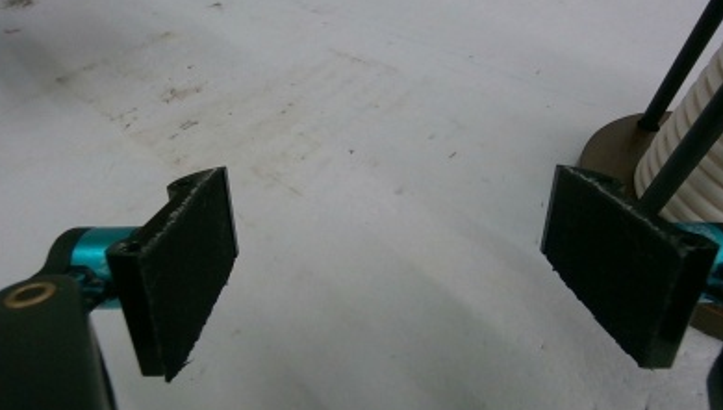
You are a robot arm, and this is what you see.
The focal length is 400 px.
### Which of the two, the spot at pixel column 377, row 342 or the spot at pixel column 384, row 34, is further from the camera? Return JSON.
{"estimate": "spot at pixel column 384, row 34"}

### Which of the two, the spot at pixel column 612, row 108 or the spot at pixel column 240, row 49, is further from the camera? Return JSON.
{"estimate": "spot at pixel column 240, row 49"}

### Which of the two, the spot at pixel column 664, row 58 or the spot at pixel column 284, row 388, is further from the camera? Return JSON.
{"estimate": "spot at pixel column 664, row 58"}

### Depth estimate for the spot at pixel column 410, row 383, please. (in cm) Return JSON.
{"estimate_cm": 11.4}

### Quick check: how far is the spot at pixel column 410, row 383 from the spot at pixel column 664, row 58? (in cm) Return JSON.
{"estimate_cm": 23.3}

